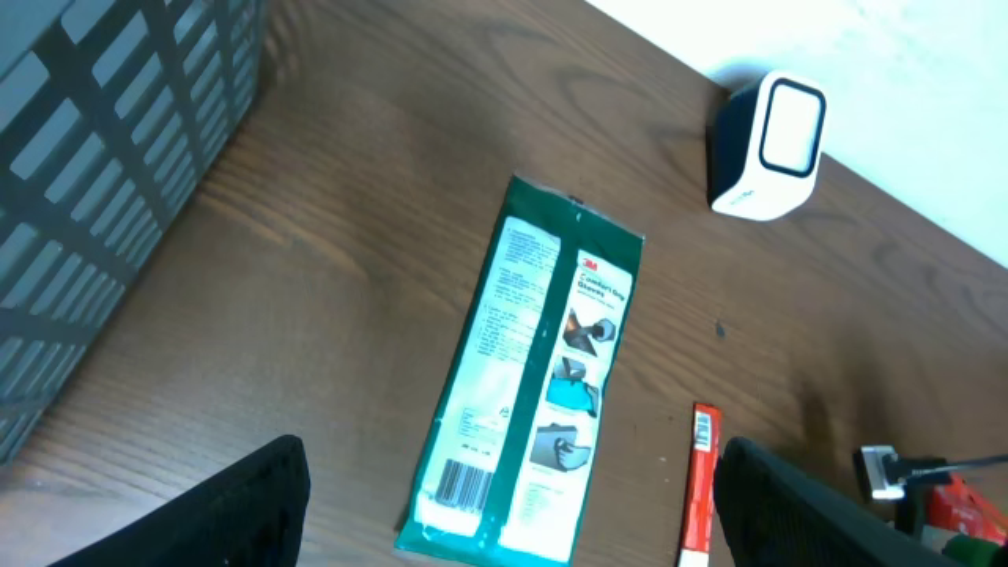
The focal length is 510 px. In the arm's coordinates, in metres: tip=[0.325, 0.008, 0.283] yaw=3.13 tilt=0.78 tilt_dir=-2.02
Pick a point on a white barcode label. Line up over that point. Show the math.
White barcode label: pixel (463, 487)
Spot straight below the gripper: (345, 421)
Gap right in the image ≈ 0.084 m
Gap up in the image ≈ -0.046 m
Image right, in the arm's axes = (cos(yaw), sin(yaw)) = (cos(3.13), sin(3.13)) = (-1.000, 0.012)
Image up, in the arm's axes = (-sin(yaw), cos(yaw)) = (-0.012, -1.000)
Move = gap right · image right + gap up · image up = 0.084 · (-1.000, 0.012) + (-0.046) · (-0.012, -1.000) = (-0.083, 0.047) m
Target = tip + move = (0.325, 0.008) + (-0.083, 0.047) = (0.242, 0.055) m
Length of the move = √((-0.083)² + 0.047²) = 0.095 m
Lined up already (within 0.02 m)? 0.095 ≥ 0.02, so no
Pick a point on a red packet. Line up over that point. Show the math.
Red packet: pixel (698, 514)
Spot straight below the gripper: (345, 421)
Gap right in the image ≈ 0.301 m
Gap up in the image ≈ -0.080 m
Image right, in the arm's axes = (cos(yaw), sin(yaw)) = (cos(3.13), sin(3.13)) = (-1.000, 0.012)
Image up, in the arm's axes = (-sin(yaw), cos(yaw)) = (-0.012, -1.000)
Move = gap right · image right + gap up · image up = 0.301 · (-1.000, 0.012) + (-0.080) · (-0.012, -1.000) = (-0.300, 0.084) m
Target = tip + move = (0.325, 0.008) + (-0.300, 0.084) = (0.025, 0.092) m
Length of the move = √((-0.300)² + 0.084²) = 0.312 m
Lined up already (within 0.02 m)? 0.312 ≥ 0.02, so no
